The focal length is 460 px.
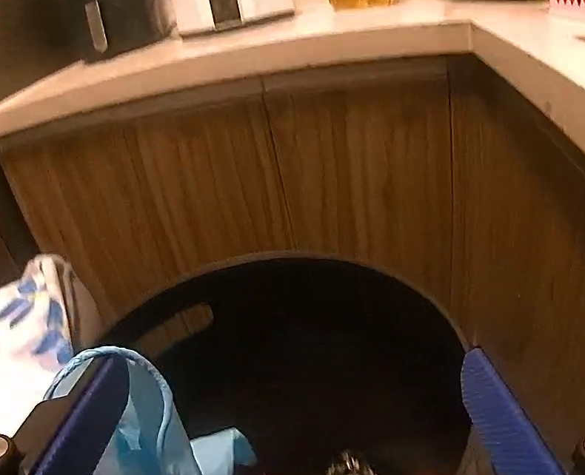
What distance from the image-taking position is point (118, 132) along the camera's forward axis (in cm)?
77.8

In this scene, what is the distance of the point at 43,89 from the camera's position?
2.746ft

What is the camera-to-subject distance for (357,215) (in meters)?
0.81

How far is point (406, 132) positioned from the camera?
2.340 feet

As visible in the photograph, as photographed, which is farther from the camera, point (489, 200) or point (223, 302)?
point (489, 200)

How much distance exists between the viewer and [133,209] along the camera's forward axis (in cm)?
86.8

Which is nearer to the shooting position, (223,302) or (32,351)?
(223,302)

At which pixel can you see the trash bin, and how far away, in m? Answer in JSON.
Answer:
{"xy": [296, 342], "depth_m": 0.333}

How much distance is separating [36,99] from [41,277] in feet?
1.41

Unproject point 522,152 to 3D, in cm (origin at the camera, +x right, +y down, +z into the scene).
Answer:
(28.6, -10.5, 51.2)

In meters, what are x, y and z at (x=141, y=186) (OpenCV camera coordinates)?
(-0.286, -0.096, 0.834)

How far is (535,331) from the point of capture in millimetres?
498

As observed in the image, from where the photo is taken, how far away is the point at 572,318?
381 millimetres

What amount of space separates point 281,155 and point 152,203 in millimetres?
275

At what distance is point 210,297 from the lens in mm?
316

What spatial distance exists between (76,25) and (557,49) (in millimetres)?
1024

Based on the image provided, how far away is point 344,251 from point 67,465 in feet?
2.62
